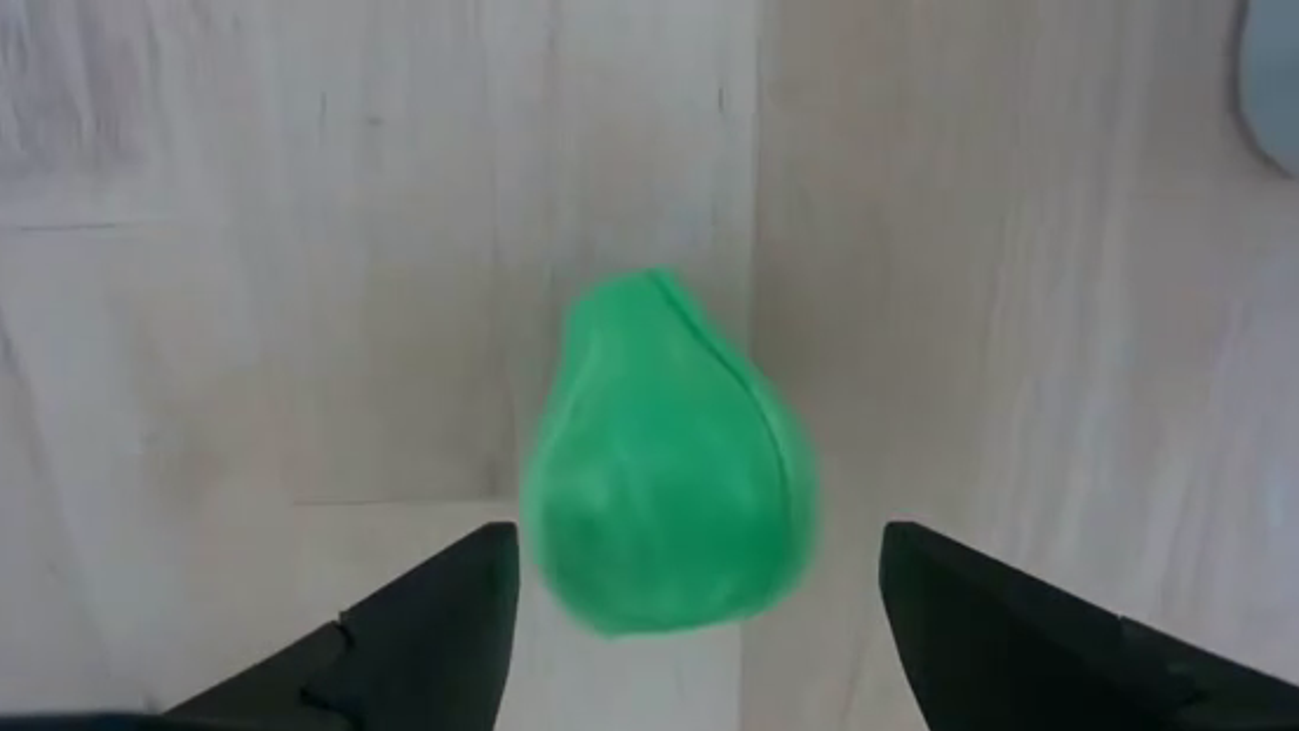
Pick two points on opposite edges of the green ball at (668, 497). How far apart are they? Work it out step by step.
Real size ~ 5.2 cm
Endpoints: (562, 350), (753, 615)
Apparent size = sqrt((753 - 562)**2 + (615 - 350)**2) = 327 px
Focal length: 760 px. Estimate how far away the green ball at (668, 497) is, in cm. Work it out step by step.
Distance from the camera = focal length * real size / apparent size = 760 * 5.2 / 327 = 12.1 cm
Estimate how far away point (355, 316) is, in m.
0.142
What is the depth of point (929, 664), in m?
0.093
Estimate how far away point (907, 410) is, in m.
0.151
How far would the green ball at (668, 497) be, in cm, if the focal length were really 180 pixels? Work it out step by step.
Distance from the camera = focal length * real size / apparent size = 180 * 5.2 / 327 = 2.9 cm
